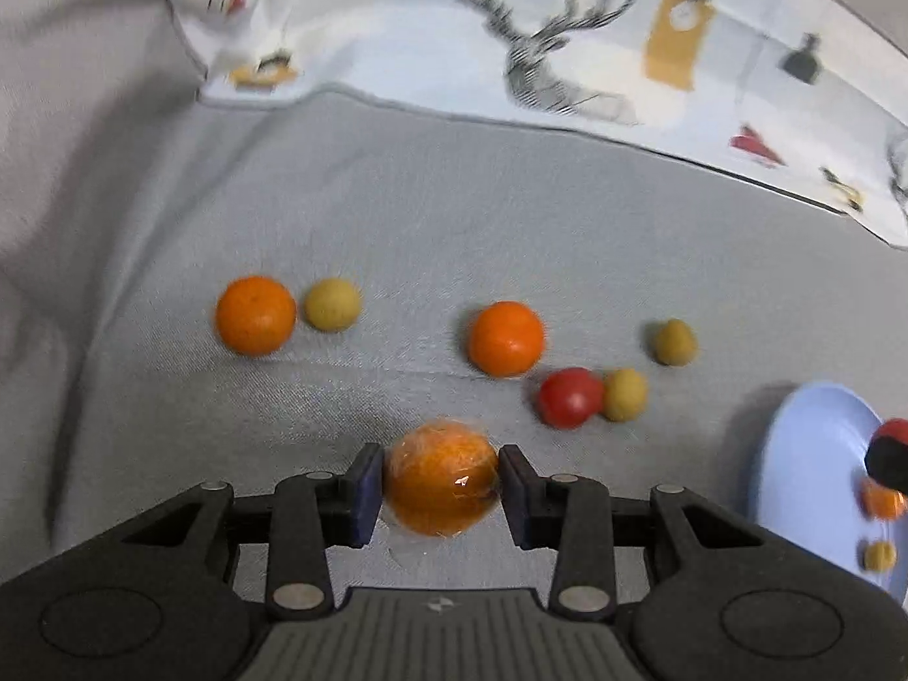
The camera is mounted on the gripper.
The small yellow-green fruit located at column 624, row 395 doesn't move. Which way, right or left, does the grey cloth located at column 360, row 216 need to travel in the image to reach it?
right
Is the small yellow-green fruit located at column 624, row 395 a place that the plastic-wrapped orange located at column 441, row 480 reaches by moving closer to the camera or farther from the camera?
farther
Going from the grey cloth located at column 360, row 216 to the plastic-wrapped orange located at column 441, row 480, what are the camera-frame left/right, up/down and forward/back distances? Measure in millimeters.
50 right; 113 down; 149 back
